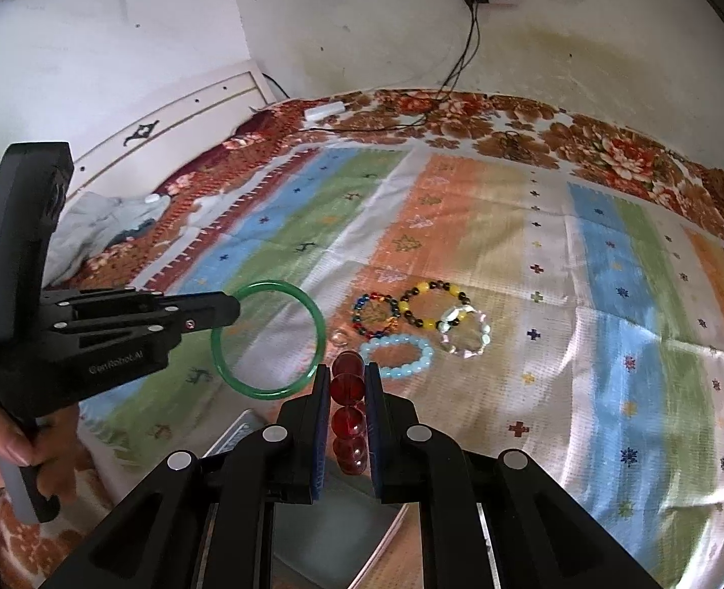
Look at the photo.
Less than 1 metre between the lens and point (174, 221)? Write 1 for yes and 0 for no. 1
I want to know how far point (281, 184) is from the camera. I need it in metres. 0.654 metres.
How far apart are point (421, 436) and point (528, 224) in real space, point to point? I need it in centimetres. 48.5 centimetres.
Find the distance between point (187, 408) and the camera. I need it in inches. 11.3 inches.
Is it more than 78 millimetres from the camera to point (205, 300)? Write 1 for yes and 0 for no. 1
